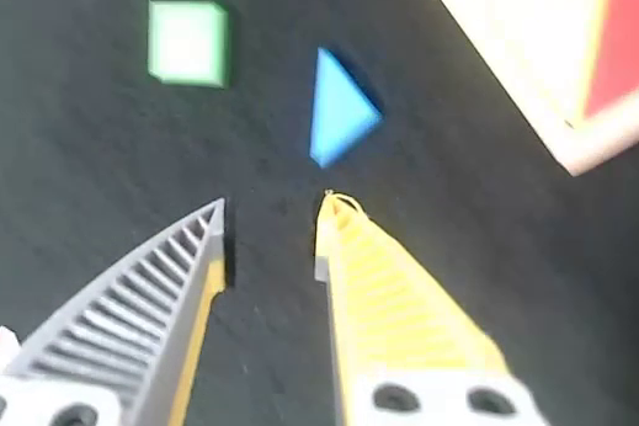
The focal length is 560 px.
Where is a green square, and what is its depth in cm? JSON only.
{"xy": [187, 42], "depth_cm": 27.2}
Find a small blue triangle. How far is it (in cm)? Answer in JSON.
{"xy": [339, 108], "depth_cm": 24.2}
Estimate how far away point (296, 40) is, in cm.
25.7
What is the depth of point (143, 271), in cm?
10.1
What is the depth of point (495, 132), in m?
0.221
